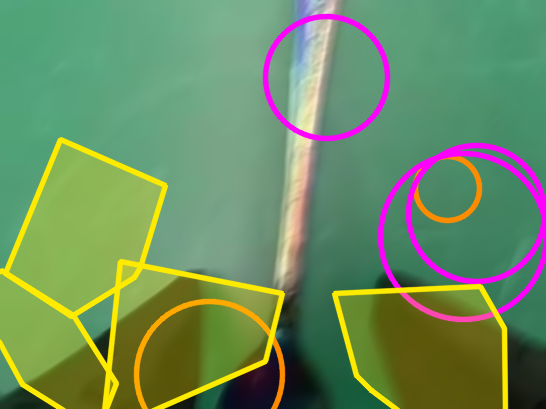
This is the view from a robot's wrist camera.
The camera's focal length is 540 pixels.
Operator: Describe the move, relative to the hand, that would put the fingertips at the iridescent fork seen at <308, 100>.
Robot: 3mm to the right, 39mm up, 9mm forward
